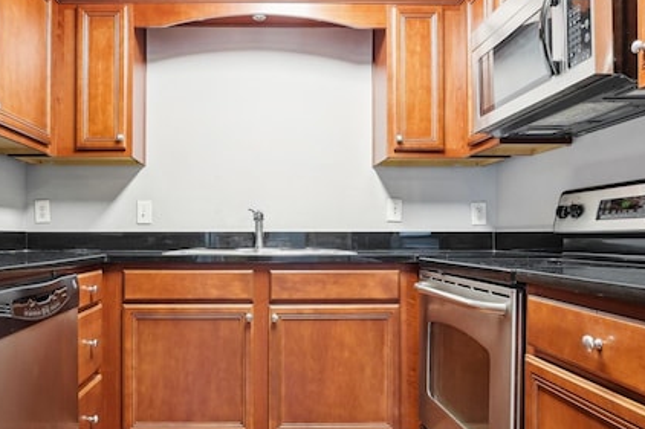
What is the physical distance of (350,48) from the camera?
8.15 ft

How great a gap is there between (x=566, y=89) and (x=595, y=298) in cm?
66

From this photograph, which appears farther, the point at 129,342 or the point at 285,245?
the point at 285,245

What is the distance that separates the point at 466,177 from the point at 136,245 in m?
1.70

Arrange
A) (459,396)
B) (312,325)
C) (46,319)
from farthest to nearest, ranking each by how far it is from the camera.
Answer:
(312,325) → (459,396) → (46,319)

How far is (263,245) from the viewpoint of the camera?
92.2 inches

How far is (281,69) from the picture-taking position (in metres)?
2.44

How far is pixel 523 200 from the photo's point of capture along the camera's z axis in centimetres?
231

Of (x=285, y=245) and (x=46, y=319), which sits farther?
(x=285, y=245)

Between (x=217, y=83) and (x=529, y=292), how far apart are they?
1.76 metres

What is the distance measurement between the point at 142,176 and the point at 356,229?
1110 mm

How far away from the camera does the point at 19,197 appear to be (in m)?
2.19

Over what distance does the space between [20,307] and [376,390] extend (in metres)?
1.34

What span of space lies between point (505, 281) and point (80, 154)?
1.77 metres

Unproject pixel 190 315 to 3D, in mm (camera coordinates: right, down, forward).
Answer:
(-524, 398, 1826)

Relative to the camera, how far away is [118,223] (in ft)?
7.54

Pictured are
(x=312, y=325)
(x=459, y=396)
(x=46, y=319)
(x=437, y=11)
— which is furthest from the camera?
(x=437, y=11)

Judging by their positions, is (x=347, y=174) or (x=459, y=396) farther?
(x=347, y=174)

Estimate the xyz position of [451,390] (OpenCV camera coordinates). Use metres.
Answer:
(0.42, 0.58, 1.64)

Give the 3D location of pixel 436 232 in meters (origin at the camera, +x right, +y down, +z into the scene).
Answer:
(0.56, 0.10, 2.52)

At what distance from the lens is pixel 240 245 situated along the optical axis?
2.35 meters

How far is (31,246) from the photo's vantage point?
223cm

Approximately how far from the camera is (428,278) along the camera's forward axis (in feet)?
6.08
